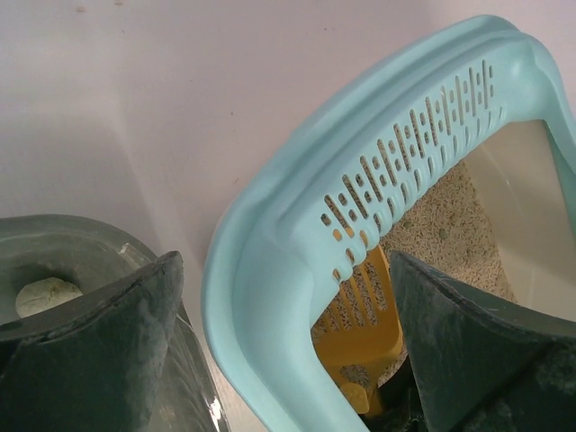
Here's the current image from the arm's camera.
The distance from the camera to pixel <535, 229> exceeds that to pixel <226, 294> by 0.201 meters.
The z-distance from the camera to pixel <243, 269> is 0.160 meters.
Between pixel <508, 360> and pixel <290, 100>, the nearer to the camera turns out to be pixel <508, 360>.
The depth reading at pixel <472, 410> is 0.084 meters.
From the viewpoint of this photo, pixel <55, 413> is 0.070 meters away.
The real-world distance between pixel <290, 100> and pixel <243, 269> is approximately 0.166 meters.
